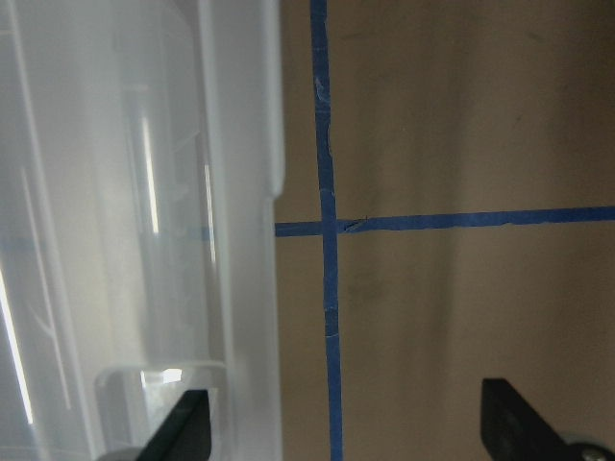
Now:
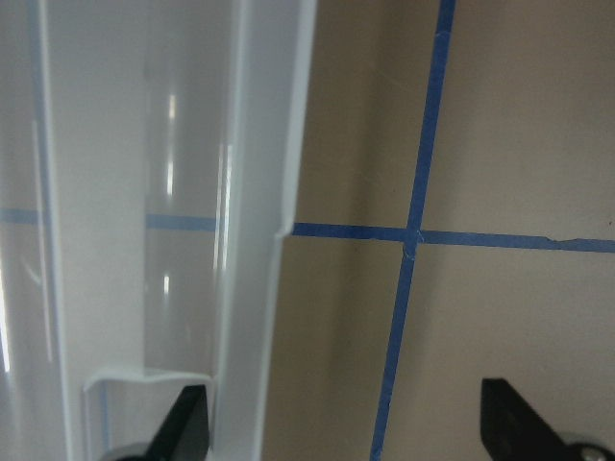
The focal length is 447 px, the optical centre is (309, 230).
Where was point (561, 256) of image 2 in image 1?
out of view
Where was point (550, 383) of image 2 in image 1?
out of view
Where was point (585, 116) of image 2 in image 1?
out of view
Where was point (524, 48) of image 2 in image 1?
out of view
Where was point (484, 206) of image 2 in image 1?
out of view
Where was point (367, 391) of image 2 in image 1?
out of view
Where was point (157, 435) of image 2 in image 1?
on the gripper
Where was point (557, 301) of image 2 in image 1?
out of view
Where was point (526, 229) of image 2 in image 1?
out of view
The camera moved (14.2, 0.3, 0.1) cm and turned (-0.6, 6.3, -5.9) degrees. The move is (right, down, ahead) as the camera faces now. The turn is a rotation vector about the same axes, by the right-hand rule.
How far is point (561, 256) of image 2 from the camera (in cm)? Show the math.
Same point in image 1: out of view, so can't triangulate
Depth by eye ≈ 34.1 cm
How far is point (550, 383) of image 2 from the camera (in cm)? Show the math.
Same point in image 1: out of view, so can't triangulate
Depth by eye ≈ 37.8 cm
